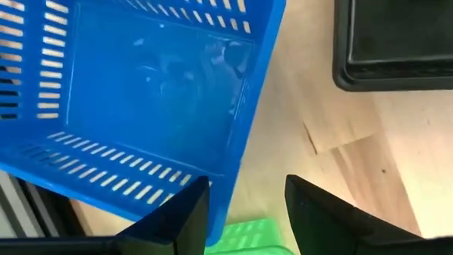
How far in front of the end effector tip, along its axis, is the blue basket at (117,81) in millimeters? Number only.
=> 77
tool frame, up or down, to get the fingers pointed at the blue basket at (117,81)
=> up
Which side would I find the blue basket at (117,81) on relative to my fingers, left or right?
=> left
